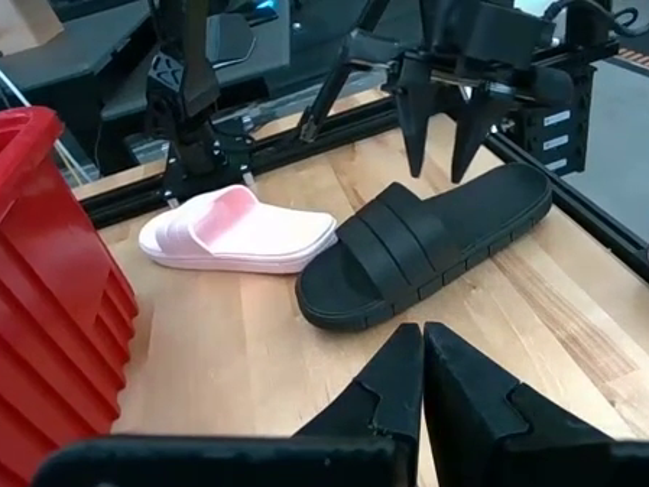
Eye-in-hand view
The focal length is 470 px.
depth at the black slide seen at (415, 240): 39cm
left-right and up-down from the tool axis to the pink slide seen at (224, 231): left by 18cm / down by 9cm
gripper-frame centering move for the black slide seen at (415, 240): right by 2cm / down by 6cm
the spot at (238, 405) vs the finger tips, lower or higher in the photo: lower
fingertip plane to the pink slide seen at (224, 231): 40cm
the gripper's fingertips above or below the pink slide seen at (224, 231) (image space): below
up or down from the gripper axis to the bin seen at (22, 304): down
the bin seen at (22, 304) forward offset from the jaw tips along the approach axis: 18cm
